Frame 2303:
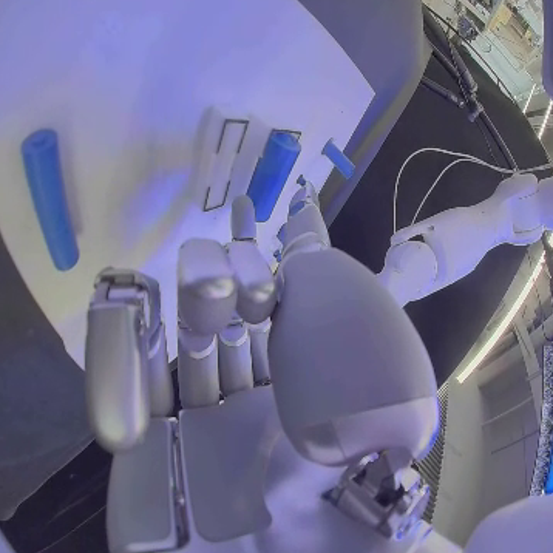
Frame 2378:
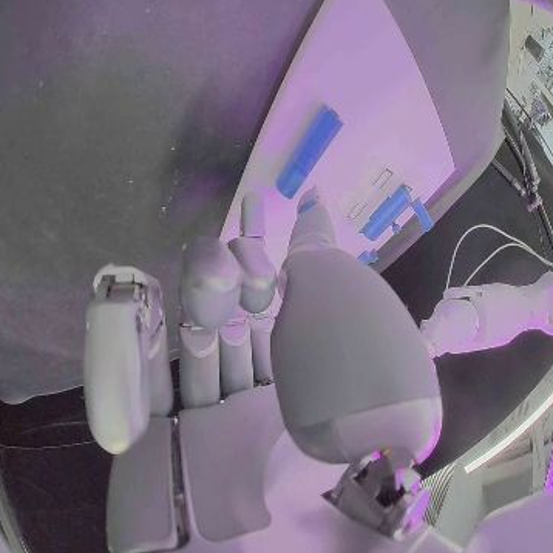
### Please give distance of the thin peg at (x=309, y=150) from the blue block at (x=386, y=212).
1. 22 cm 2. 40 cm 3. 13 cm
3

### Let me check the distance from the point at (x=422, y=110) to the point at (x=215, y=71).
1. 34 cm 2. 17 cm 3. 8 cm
2

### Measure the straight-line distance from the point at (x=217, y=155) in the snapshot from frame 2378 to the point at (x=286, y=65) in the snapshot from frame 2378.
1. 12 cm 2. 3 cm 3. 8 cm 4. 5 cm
4

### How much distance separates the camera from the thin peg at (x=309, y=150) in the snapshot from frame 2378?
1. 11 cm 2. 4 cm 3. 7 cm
1

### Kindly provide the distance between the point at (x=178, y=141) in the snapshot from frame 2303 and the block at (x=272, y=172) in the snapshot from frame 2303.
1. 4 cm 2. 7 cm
2

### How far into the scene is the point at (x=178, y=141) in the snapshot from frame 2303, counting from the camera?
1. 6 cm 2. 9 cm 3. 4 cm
2

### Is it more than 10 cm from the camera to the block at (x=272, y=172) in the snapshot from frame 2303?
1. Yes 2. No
1

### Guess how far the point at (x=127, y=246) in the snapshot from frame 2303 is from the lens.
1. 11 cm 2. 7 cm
1

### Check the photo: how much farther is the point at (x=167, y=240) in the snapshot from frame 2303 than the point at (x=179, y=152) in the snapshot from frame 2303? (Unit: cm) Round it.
4 cm.

